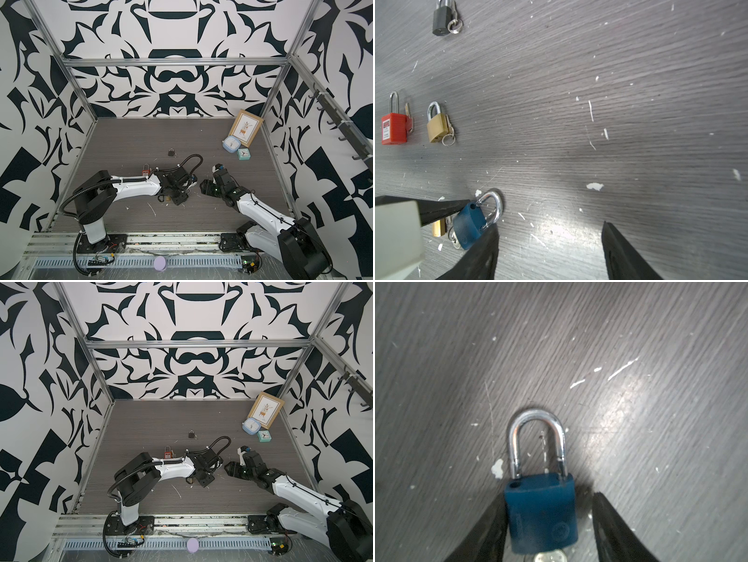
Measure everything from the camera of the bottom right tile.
Input: Hey, is the hand aimed at the shackle at (537,432) to within about 2 centimetres?
Output: No.
Input: How far are the pincers' tips from the blue lock at (541,514)?
Output: Close to 1.1 centimetres.
Input: Distance from the jaw tips to the shackle at (537,432) along the approach axis?
Output: Roughly 1.8 centimetres.
